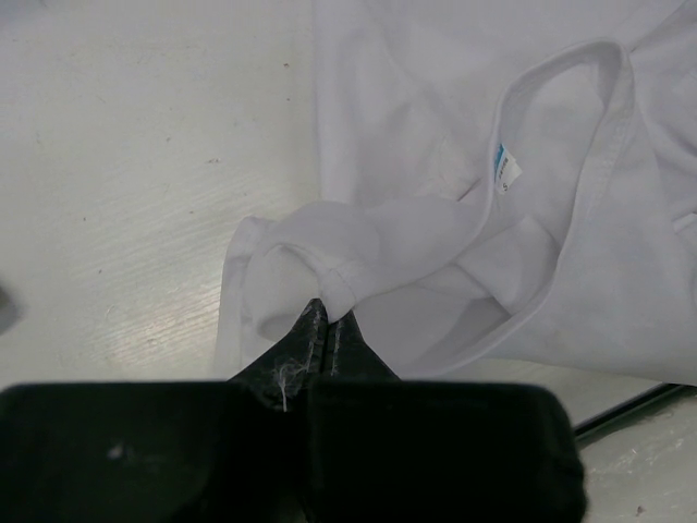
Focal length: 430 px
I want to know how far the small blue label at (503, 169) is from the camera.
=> 25.9 centimetres
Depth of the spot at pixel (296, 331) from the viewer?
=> 11.3 centimetres
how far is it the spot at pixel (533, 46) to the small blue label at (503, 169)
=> 9.4 centimetres
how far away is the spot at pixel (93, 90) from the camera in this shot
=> 26.5 centimetres
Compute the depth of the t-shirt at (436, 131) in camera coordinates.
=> 26.7 centimetres
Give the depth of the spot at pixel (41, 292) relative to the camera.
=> 25.3 centimetres
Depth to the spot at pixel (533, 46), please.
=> 28.1 centimetres
